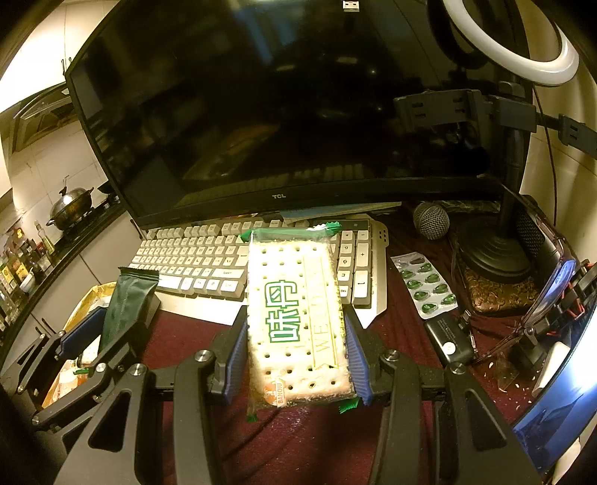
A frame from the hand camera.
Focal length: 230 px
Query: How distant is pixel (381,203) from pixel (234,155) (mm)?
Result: About 214 millimetres, straight-line.
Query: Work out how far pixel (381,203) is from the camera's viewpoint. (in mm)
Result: Depth: 304 millimetres.
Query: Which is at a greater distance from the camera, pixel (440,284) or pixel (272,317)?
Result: The farther one is pixel (440,284).
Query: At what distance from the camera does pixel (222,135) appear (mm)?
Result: Depth: 267 millimetres.
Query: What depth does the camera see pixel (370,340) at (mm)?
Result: I'd estimate 88 millimetres.
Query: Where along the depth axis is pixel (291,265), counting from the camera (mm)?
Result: Close to 121 millimetres.
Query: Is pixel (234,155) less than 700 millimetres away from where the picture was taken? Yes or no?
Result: yes
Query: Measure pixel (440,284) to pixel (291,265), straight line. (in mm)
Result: 185 millimetres or so.
